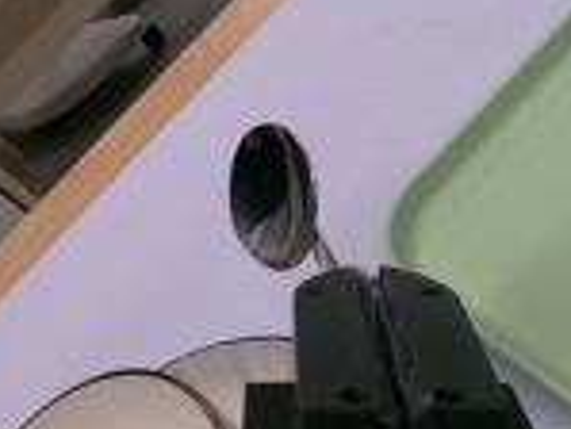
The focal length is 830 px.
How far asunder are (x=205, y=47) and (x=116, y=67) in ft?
4.660

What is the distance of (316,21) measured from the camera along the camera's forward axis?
1.494 ft

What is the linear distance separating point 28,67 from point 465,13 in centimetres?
116.8

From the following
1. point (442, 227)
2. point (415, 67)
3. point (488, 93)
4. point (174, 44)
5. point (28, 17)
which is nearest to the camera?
point (442, 227)

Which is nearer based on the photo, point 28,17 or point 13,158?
point 28,17

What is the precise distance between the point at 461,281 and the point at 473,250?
1.3cm

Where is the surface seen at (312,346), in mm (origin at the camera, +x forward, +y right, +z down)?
(94, 3, 15)

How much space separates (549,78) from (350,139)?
3.59 inches

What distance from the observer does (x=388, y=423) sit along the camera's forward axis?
81mm

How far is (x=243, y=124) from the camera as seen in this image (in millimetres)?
434

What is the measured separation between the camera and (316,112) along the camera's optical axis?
1.327ft

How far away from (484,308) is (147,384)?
115 millimetres

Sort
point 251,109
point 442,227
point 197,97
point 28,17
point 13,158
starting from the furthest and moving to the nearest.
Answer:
point 13,158 > point 28,17 > point 197,97 > point 251,109 > point 442,227

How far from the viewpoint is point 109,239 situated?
0.439 meters

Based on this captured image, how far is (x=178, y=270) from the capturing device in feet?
1.274

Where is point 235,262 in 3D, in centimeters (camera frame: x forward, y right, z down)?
(36.9, -2.2, 2.2)

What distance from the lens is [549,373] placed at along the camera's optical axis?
0.249m

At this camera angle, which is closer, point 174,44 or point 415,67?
point 415,67

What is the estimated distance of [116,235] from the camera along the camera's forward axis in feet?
1.431

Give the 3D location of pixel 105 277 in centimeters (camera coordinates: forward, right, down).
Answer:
(41.8, -9.1, 3.2)

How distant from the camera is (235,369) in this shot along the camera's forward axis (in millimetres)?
293

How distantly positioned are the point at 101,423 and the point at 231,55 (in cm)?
27.7

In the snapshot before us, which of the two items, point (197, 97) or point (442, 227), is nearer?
point (442, 227)
